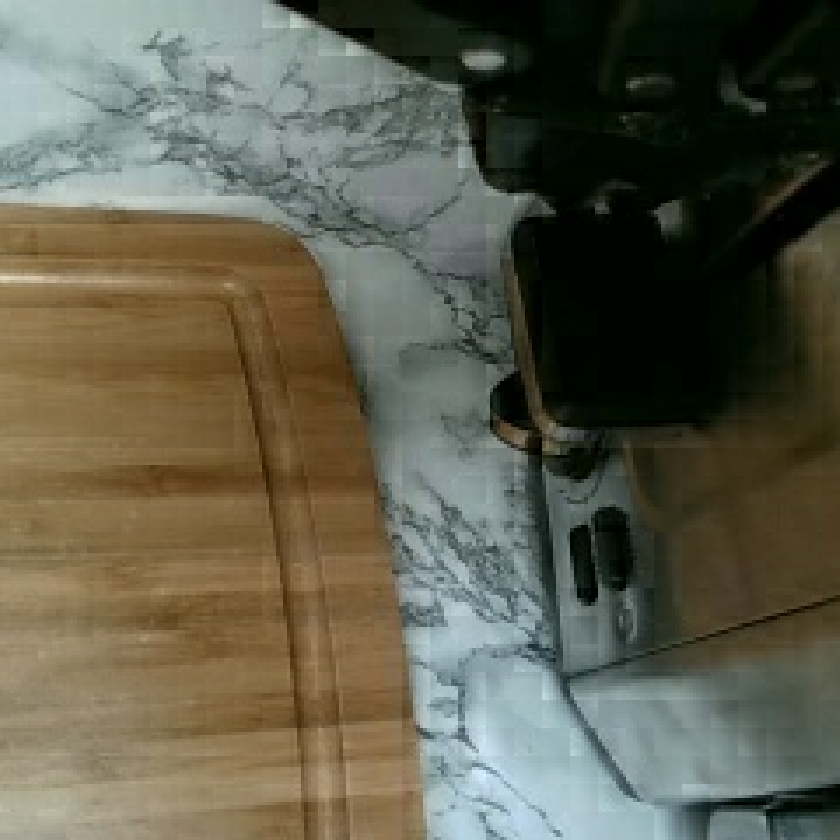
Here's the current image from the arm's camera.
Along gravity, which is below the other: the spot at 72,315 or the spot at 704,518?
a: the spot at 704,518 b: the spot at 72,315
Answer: b
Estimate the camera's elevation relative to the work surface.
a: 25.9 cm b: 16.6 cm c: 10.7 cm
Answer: a
